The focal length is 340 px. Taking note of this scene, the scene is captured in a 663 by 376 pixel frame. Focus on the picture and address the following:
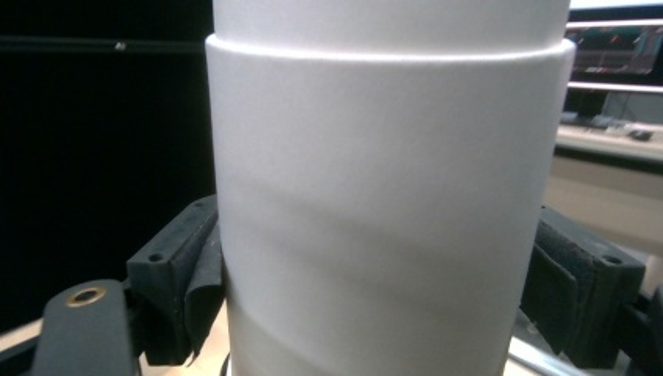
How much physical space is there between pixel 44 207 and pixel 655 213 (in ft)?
6.623

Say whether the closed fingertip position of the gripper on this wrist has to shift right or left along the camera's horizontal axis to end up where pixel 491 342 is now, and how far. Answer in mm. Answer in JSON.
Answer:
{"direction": "right", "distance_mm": 23}

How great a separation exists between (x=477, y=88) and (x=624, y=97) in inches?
89.42

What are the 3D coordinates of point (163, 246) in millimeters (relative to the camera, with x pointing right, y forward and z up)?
(-34, 70, -12)

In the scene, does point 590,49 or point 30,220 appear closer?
point 30,220

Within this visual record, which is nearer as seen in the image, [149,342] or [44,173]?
[149,342]

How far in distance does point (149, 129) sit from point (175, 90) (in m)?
0.174

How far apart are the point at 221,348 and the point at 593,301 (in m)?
0.532

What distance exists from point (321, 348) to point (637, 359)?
0.189 feet

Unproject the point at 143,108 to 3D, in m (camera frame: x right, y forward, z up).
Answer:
(-0.631, 1.135, 0.264)

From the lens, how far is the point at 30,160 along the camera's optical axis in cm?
91.7

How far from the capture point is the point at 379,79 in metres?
0.044

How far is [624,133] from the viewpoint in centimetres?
144.7

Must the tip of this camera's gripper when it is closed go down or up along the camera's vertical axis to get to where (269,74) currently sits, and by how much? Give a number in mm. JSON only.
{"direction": "up", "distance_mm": 23}

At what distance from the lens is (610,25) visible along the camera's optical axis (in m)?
1.592

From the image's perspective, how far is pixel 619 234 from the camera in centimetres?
131.0

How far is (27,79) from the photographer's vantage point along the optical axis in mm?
891

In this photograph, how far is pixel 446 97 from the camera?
0.146 feet

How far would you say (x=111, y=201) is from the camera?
1.099 meters

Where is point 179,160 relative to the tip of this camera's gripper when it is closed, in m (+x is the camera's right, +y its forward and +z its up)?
(-0.575, 1.150, 0.107)

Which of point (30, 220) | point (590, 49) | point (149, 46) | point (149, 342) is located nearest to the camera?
point (149, 342)

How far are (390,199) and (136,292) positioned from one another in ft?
0.171

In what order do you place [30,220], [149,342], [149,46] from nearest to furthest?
[149,342]
[30,220]
[149,46]

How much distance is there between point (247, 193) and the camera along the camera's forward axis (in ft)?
0.189

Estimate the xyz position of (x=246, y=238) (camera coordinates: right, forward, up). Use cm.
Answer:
(-1.5, 6.2, -0.9)

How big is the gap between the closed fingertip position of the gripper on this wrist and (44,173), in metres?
1.165

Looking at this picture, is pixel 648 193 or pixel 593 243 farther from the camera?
pixel 648 193
